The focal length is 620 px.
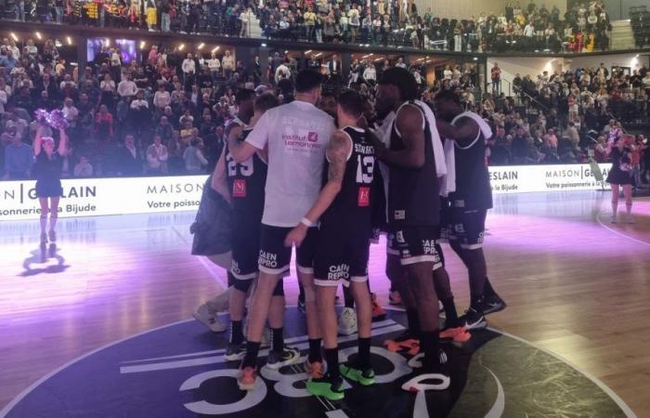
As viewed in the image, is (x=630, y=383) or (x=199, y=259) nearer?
(x=630, y=383)

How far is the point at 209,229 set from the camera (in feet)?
15.5

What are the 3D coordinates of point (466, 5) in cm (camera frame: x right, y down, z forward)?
(697, -1003, 3052)

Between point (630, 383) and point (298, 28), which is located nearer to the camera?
point (630, 383)

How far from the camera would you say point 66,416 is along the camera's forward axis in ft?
11.1

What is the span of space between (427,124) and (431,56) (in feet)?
76.4

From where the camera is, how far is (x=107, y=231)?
10.7 meters

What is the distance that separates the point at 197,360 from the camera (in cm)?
426

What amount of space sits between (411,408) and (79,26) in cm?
1953

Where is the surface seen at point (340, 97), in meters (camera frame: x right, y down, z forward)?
(0.09, -0.67, 3.74)

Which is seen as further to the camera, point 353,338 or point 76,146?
point 76,146

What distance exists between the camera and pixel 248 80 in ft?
61.4

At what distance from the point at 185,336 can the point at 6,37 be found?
18.2 metres

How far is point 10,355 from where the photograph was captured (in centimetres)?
444

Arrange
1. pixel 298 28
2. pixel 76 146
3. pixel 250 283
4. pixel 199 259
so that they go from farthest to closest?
1. pixel 298 28
2. pixel 76 146
3. pixel 199 259
4. pixel 250 283

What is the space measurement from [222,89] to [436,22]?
1279 centimetres

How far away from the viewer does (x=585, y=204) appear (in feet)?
46.1

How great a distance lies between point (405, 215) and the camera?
392 cm

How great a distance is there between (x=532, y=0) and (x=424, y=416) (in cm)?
3111

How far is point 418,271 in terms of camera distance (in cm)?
393

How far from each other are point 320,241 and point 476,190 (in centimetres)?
179

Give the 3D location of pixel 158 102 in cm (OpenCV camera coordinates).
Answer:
(-423, -270, 1575)

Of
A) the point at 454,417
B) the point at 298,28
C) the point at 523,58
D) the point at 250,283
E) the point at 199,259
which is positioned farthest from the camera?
the point at 523,58
